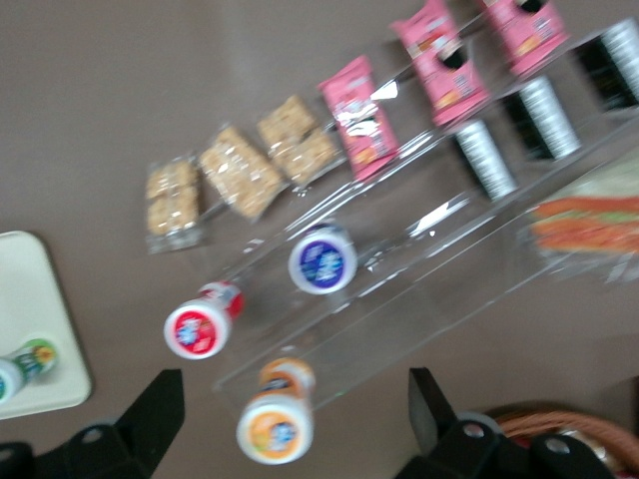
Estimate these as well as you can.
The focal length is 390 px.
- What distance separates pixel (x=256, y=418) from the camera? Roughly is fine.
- 12 inches
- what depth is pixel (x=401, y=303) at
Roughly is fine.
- 21 inches
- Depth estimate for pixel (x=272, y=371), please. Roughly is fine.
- 14 inches
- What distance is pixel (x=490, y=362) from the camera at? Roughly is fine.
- 21 inches
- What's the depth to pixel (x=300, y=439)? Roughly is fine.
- 12 inches
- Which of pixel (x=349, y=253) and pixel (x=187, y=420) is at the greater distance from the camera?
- pixel (x=187, y=420)
